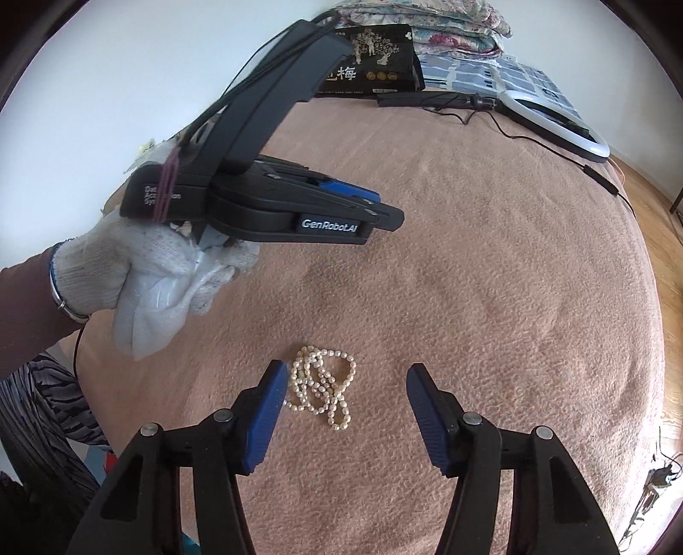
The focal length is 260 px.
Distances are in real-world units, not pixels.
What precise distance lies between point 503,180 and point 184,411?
384mm

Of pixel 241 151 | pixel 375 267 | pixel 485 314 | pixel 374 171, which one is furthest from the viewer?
pixel 374 171

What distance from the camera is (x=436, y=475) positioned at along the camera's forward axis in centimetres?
12.7

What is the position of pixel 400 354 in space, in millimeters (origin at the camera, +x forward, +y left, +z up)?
(169, -38, -38)

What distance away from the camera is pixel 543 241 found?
187mm

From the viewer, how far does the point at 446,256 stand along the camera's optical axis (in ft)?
0.644

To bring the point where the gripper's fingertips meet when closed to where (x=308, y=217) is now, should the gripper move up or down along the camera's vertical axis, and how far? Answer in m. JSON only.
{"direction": "up", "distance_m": 0.070}

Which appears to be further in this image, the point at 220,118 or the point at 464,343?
the point at 464,343

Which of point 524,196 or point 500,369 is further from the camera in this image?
point 524,196

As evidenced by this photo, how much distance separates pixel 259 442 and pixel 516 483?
81mm

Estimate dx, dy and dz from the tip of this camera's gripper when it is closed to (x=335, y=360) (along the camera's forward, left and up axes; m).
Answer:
(0.044, 0.007, -0.006)

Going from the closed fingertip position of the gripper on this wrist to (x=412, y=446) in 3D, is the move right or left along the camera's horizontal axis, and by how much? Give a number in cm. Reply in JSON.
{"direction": "right", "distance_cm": 4.1}

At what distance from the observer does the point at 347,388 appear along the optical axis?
6.45 inches

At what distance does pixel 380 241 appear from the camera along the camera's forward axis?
8.37 inches

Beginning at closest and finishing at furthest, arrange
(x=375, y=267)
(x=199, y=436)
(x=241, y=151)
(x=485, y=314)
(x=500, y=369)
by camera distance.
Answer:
(x=199, y=436) → (x=241, y=151) → (x=500, y=369) → (x=485, y=314) → (x=375, y=267)

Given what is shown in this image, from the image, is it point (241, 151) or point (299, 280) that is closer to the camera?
point (241, 151)

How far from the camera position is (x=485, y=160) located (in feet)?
0.829

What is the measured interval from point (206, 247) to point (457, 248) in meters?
0.184

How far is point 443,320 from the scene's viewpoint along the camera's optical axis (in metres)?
0.174

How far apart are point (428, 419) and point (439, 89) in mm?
565

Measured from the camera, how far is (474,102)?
31.6 centimetres

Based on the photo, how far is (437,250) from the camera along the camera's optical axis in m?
0.200

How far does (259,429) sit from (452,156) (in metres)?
0.324

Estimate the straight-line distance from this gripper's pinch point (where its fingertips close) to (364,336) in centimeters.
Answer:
5.2

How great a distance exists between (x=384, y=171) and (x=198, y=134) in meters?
0.220

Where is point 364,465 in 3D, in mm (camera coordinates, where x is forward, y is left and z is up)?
(138, -13, -104)

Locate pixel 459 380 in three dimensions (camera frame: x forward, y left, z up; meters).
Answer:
(0.153, -0.075, -0.054)
